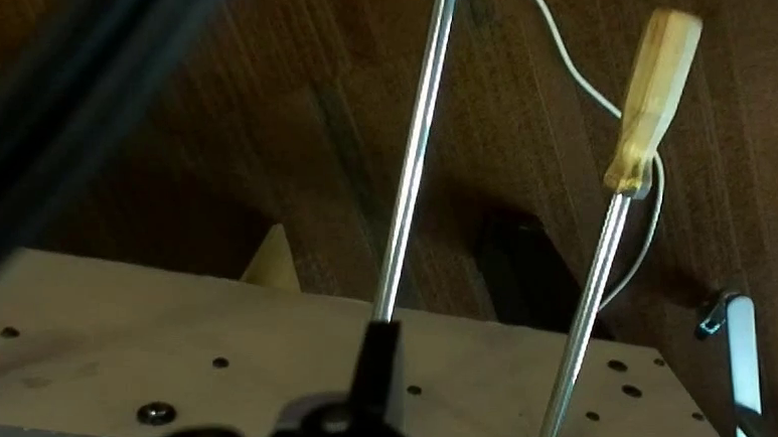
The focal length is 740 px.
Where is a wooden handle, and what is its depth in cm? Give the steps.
Location: (670, 37)
Endpoints: (628, 194), (678, 11)
Span in pixels = sqrt((678 - 628)**2 + (194 - 11)**2) = 190 px
Actual span ~ 12.0 cm
Distance from the camera = focal length * actual span / span in pixels = 740 * 12.0 / 190 = 46.7 cm
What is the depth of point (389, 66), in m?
1.280
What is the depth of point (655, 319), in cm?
153.6
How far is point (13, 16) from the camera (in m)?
1.180
